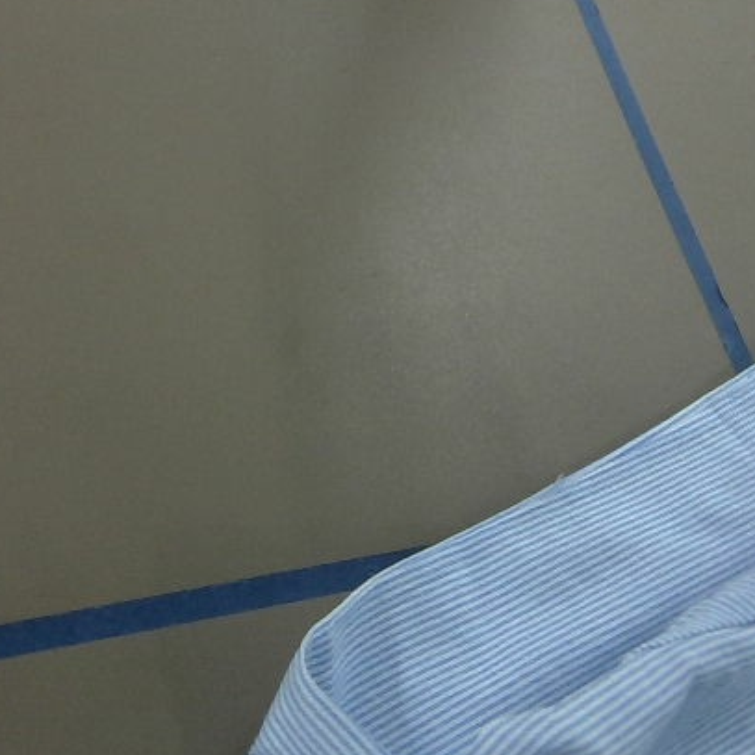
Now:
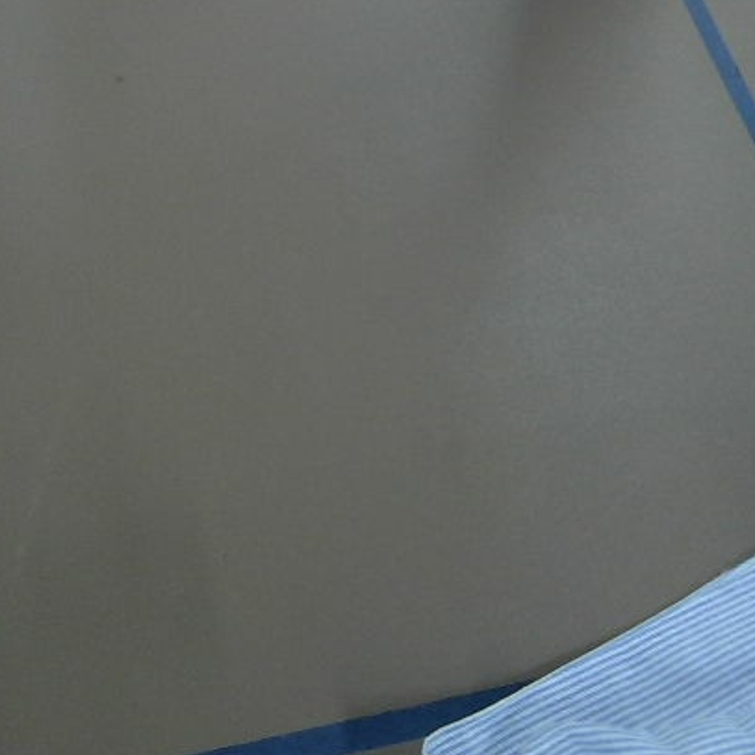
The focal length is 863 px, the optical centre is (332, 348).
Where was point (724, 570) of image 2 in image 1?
[560, 476]
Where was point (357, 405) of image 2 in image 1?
[197, 300]
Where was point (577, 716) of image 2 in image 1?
[416, 612]
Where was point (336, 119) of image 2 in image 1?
[193, 15]
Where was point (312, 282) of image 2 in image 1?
[157, 174]
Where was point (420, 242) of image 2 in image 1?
[274, 143]
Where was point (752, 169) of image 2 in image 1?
[605, 101]
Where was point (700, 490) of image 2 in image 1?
[540, 399]
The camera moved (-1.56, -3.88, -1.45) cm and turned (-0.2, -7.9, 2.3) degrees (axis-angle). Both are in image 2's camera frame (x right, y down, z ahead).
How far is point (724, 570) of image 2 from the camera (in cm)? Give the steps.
Match in image 1: (560, 476)
Lens distortion: small
Corrected for the turn = (560, 476) rotated by (0.2, 7.9, -2.3) degrees = (698, 467)
Disparity in y = 467 − 570 = -103 px
Pixels from centre = 467 − 348 = 119 px
Depth = (focal length × move down − pixels from centre × move ahead) / disparity = (863 × (-3.88) − 119 × (-1.45)) / (-103) = (-3348.44 − (-172.55)) / (-103) = -3175.89 / (-103) = 30.8 cm
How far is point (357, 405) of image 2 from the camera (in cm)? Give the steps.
Match in image 1: (197, 300)
Lens distortion: small
Corrected for the turn = (197, 300) rotated by (0.2, 7.9, -2.3) degrees = (315, 301)
Disparity in y = 301 − 405 = -104 px
Pixels from centre = 301 − 348 = -47 px
Depth = (focal length × move down − pixels from centre × move ahead) / disparity = (863 × (-3.88) − (-47) × (-1.45)) / (-104) = (-3348.44 − 68.15) / (-104) = -3416.59 / (-104) = 32.9 cm
